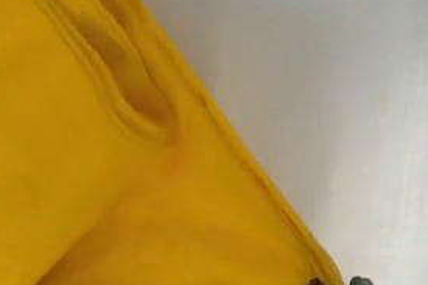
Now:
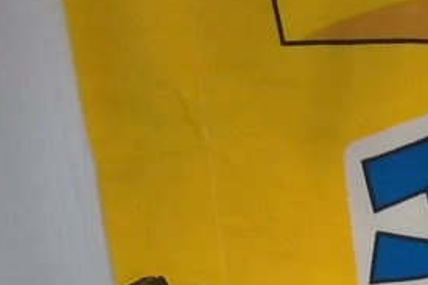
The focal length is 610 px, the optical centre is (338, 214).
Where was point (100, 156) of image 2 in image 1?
out of view
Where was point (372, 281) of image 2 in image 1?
out of view
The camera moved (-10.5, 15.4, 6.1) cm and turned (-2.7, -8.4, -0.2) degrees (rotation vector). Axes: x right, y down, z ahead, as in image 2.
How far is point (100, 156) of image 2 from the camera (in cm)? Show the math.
Same point in image 1: out of view, so can't triangulate
Estimated depth ≈ 22.5 cm
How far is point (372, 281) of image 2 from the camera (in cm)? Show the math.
Same point in image 1: out of view, so can't triangulate
Estimated depth ≈ 25.4 cm
